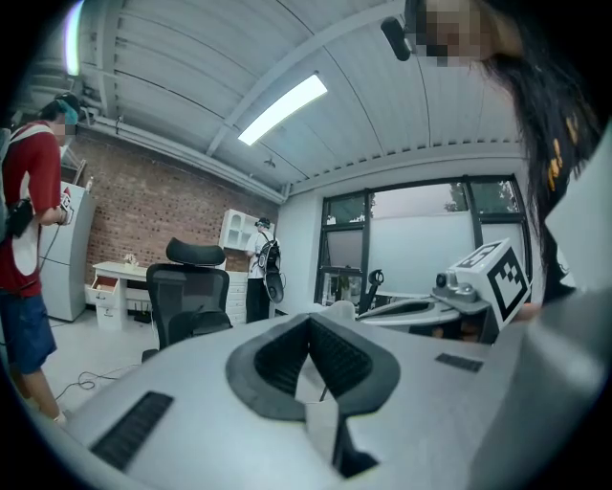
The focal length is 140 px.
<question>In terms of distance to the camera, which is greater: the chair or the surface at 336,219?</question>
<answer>The surface at 336,219.</answer>
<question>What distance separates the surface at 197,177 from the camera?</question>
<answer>6.5 feet.</answer>
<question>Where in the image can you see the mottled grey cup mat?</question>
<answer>Not found.</answer>
